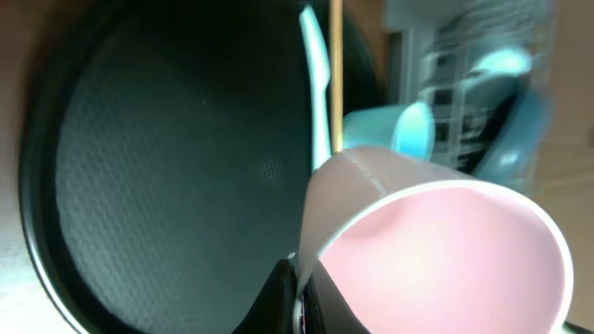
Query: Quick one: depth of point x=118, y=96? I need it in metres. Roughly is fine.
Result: Looks like 0.19 metres.
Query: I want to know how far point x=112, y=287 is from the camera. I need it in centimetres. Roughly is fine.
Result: Its depth is about 21 centimetres.
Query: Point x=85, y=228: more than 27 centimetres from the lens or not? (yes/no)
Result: no
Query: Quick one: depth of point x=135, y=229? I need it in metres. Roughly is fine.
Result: 0.21 metres or so.
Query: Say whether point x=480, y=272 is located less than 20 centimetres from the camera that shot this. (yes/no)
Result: yes
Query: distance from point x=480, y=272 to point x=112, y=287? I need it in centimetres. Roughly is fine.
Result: Straight line: 22 centimetres.
